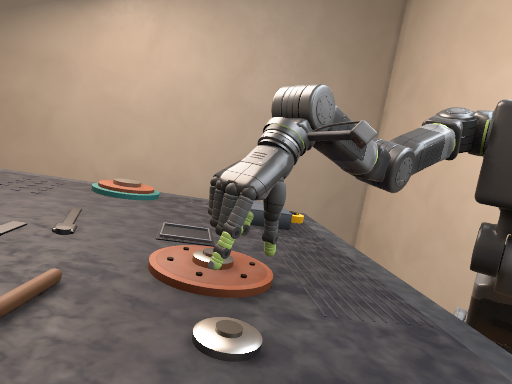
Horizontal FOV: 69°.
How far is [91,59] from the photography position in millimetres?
2525

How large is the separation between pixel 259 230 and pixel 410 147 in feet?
1.788

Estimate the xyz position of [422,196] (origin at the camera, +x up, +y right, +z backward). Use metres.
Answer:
(-0.027, 1.018, -2.288)

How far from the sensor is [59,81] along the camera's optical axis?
8.241 ft

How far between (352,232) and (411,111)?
103.8cm

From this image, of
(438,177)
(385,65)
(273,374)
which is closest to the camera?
(273,374)

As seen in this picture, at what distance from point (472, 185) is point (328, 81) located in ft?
4.379

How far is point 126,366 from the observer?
396mm

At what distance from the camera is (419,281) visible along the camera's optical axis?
86.39 inches

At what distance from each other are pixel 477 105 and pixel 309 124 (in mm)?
1853

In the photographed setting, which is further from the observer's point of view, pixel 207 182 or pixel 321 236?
pixel 207 182

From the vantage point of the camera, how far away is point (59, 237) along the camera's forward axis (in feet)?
2.522

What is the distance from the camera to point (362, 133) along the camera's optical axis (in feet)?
1.496

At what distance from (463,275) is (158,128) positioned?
6.862 feet

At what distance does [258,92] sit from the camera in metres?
2.743

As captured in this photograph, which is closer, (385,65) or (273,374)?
(273,374)

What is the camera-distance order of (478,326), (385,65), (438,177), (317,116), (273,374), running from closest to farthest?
(273,374)
(317,116)
(478,326)
(438,177)
(385,65)

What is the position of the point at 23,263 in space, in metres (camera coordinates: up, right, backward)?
(-0.116, -0.379, -0.610)

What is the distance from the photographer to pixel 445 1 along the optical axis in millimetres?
2361

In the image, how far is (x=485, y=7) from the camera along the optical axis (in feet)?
6.586

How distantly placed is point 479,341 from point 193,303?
500 millimetres

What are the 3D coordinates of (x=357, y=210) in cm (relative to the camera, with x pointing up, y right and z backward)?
(-14.9, 81.6, -300.9)

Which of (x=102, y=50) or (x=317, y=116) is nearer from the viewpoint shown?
(x=317, y=116)
